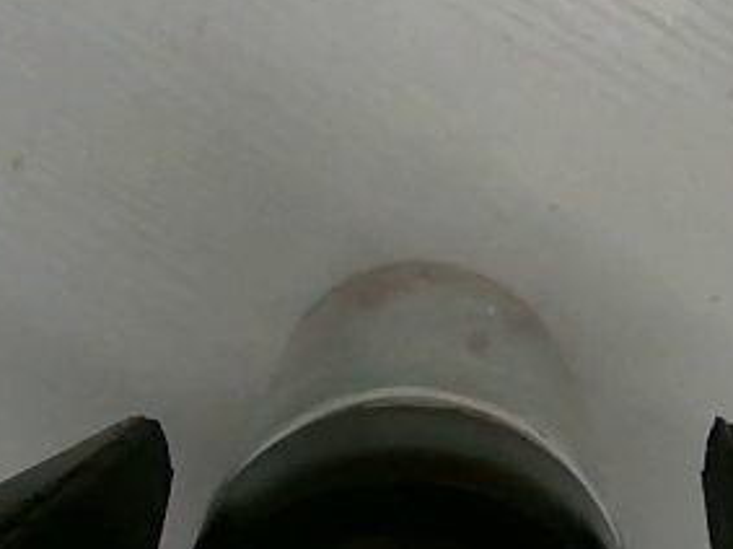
**Question:** Depth comparison between the spot at pixel (604, 438) and the spot at pixel (50, 470): which is farther?
**Answer:** the spot at pixel (604, 438)

**Question:** Depth comparison between the spot at pixel (164, 371) and the spot at pixel (400, 433): which is farther?
**Answer:** the spot at pixel (164, 371)

**Question:** Depth comparison between the spot at pixel (161, 495) and the spot at pixel (268, 138): which is farther?
**Answer:** the spot at pixel (268, 138)

**Question:** Quick check: how far is the spot at pixel (604, 438) from the spot at pixel (244, 420)?
**Answer:** 8.0 centimetres

**Question:** Along the viewing direction, how far away is the spot at pixel (244, 420)?
**Answer:** 22.7 centimetres

